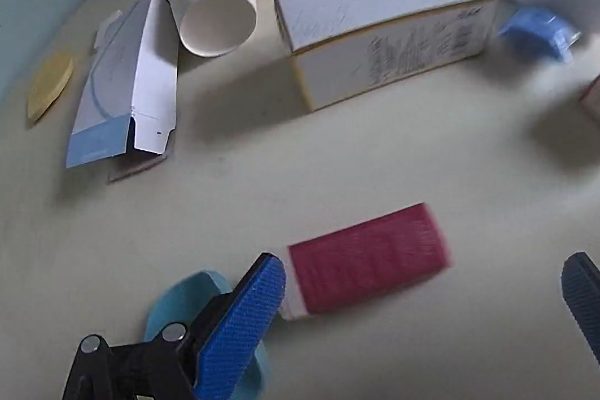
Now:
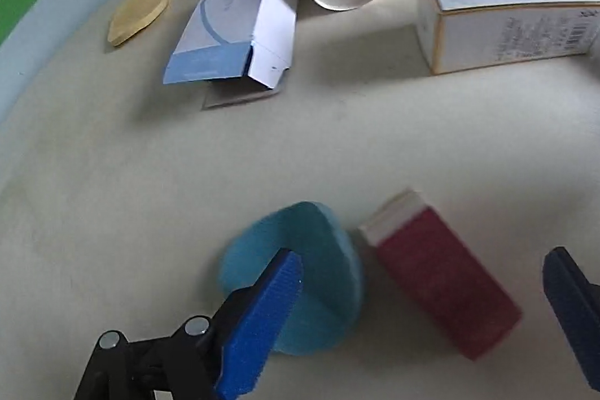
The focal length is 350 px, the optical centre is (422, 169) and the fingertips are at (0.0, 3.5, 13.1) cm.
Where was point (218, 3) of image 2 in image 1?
[104, 72]
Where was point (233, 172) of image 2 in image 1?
[139, 244]
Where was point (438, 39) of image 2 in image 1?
[300, 78]
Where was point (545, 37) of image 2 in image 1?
[424, 48]
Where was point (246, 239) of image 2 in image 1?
[161, 307]
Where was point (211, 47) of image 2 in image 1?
[100, 123]
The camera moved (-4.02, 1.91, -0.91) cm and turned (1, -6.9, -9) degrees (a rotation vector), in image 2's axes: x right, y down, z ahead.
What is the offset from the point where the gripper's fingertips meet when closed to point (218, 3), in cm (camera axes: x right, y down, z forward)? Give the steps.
Same point in image 1: (104, 72)
Lens distortion: too large to triangulate
Depth by eye ≈ 17.8 cm
Right of the camera ≈ -13.2 cm
Down from the camera ≈ -10.7 cm
Offset = (right, down, depth) - fingertips = (-13.2, -10.7, 17.8) - (0.0, 3.5, 13.1) = (-13.2, -14.2, 4.7) cm
Between the fingers? no
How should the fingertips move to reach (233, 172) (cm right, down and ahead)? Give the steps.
Same point in image 1: (139, 244)
Lens distortion: too large to triangulate
Depth by eye ≈ 16.7 cm
Right of the camera ≈ -10.1 cm
Down from the camera ≈ 0.1 cm
Offset = (right, down, depth) - fingertips = (-10.1, 0.1, 16.7) - (0.0, 3.5, 13.1) = (-10.1, -3.4, 3.6) cm
Between the fingers? no
